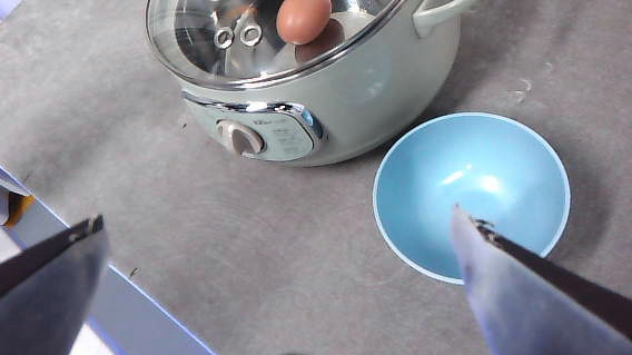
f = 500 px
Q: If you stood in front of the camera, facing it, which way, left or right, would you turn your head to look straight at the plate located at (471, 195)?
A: left
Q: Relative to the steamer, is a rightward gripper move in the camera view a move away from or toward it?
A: toward
